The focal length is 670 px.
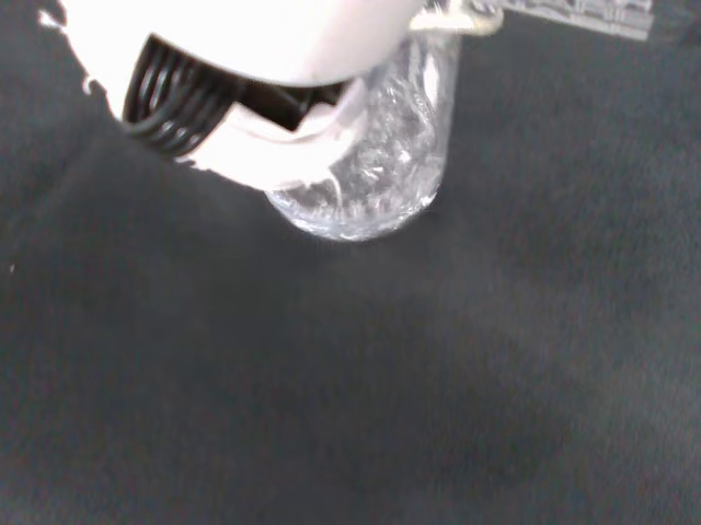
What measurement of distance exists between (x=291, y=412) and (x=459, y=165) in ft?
0.329

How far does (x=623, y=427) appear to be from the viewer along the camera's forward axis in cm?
19.2

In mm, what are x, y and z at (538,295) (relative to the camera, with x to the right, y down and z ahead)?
(58, 10, 210)

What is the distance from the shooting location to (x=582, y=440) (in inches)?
7.54

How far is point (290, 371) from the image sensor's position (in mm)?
204

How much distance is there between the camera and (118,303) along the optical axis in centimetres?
21.6

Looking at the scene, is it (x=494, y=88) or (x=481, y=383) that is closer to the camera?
(x=481, y=383)

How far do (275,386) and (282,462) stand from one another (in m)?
0.022

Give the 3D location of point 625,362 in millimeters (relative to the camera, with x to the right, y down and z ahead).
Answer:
(81, 29, 200)

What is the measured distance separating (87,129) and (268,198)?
0.250ft

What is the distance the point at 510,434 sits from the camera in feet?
0.633

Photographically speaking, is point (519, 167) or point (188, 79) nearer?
point (188, 79)

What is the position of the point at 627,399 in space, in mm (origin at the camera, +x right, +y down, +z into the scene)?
(79, 40, 195)

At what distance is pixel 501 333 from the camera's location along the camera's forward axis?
0.205m

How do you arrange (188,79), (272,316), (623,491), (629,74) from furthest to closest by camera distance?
(629,74) > (272,316) > (623,491) > (188,79)

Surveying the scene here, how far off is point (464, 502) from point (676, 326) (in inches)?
3.28

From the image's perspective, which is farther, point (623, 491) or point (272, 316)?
point (272, 316)

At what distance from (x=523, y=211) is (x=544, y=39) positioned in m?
0.073

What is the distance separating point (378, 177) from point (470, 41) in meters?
0.077

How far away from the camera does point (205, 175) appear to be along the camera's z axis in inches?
9.23

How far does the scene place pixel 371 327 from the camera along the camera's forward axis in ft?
0.684

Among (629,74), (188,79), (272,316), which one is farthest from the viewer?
(629,74)

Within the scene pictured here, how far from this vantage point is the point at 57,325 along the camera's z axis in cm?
21.5
